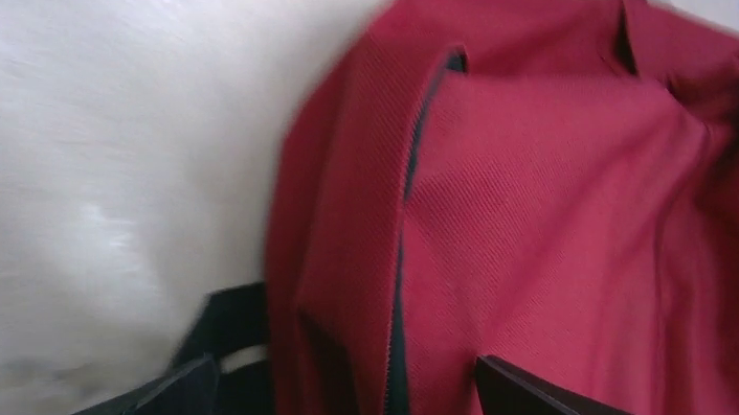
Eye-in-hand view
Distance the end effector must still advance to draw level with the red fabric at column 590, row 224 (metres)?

0.050

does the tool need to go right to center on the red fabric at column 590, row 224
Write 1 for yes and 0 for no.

1

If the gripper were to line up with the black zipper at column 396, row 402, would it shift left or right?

right

